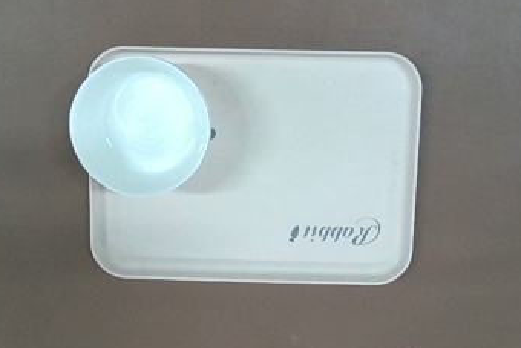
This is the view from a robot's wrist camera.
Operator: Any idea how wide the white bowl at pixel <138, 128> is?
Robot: It measures about 0.120 metres.
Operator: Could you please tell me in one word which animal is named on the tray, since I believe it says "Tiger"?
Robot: Rabbit
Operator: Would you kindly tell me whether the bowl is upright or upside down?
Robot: The bowl is upright, with its open side facing up.
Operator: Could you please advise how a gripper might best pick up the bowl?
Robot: Grip it gently by the rim, with one finger inside and one outside, and lift it straight up.
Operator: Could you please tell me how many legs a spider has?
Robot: A spider has eight legs.
